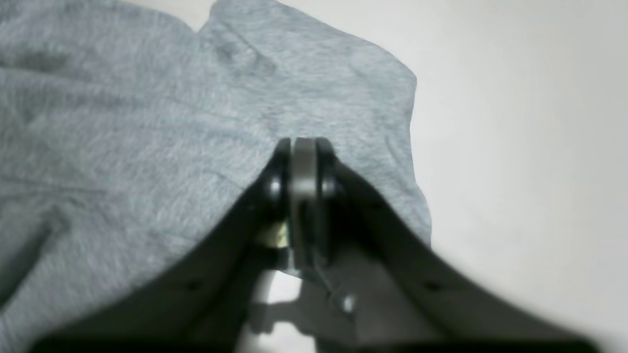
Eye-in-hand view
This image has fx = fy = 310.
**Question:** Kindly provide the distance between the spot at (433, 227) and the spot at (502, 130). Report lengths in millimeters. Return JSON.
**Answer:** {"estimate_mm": 94}

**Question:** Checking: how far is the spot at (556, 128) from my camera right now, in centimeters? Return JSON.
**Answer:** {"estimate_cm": 24.2}

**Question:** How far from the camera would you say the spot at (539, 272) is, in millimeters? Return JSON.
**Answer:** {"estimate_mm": 221}

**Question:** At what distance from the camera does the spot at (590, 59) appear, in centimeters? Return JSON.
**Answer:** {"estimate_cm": 25.5}

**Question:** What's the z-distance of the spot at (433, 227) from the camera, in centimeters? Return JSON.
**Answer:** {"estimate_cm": 22.1}

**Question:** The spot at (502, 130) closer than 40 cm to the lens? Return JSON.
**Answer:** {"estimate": true}

